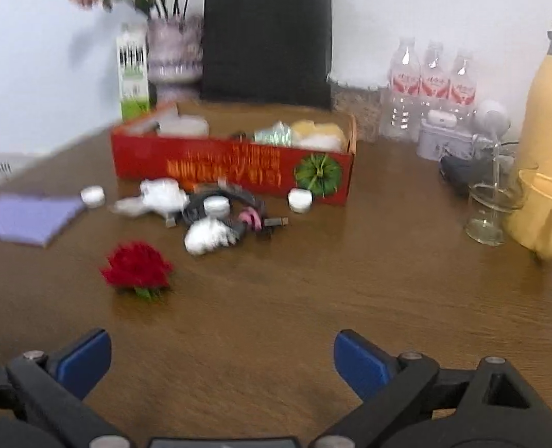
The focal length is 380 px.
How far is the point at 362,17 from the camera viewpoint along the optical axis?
2.323 ft

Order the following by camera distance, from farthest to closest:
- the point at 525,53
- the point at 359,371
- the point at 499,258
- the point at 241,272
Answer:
the point at 525,53 → the point at 499,258 → the point at 241,272 → the point at 359,371

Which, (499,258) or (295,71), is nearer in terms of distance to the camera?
(499,258)

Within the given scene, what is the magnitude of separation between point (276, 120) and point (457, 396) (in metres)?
0.623

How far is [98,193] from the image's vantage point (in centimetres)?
45.3

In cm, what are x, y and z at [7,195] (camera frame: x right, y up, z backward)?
(-39.9, 4.8, -47.1)

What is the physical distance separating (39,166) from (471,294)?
0.672 meters

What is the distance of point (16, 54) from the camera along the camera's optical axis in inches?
36.76

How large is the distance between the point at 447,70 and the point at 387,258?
1.746 feet

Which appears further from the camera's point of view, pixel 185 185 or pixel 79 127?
pixel 79 127

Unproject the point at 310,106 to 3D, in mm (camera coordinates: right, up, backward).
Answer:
(71, 229, -721)

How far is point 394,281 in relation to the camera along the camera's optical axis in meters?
0.350

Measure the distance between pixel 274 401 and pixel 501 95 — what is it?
0.788 metres

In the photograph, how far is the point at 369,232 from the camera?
42.3 cm

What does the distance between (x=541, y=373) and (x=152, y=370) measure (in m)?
0.313

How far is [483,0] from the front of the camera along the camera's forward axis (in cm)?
61.4

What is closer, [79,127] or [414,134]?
[414,134]

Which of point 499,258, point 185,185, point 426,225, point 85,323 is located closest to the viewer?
point 85,323

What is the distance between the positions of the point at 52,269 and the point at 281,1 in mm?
608

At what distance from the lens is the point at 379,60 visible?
744mm

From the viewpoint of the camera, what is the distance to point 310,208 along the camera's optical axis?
0.465 metres

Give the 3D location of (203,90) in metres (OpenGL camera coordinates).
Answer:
(-0.145, 0.280, -0.756)

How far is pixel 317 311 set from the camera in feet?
1.011
